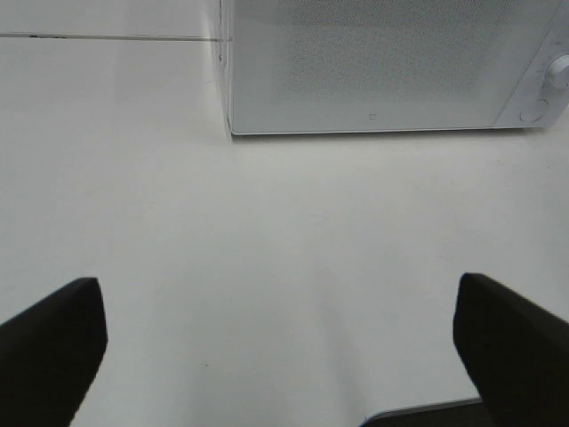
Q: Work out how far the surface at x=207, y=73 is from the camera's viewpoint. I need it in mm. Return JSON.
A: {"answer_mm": 630}
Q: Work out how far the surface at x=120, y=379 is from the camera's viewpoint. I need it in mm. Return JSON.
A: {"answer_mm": 341}
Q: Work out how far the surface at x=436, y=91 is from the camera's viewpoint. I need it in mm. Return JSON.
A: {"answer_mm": 515}
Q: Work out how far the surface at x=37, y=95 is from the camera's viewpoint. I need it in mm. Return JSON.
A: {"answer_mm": 561}
